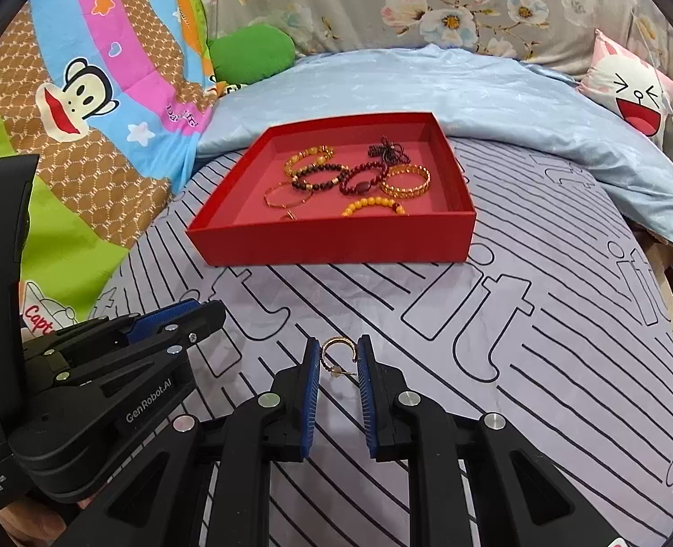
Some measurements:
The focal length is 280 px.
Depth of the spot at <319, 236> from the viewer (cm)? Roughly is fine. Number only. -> 21
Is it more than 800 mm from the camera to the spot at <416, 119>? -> nope
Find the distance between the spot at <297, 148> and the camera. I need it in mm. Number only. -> 390
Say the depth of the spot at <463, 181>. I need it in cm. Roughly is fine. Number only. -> 20
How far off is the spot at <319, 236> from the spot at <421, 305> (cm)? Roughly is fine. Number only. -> 9
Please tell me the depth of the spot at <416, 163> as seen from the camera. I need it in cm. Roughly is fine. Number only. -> 32
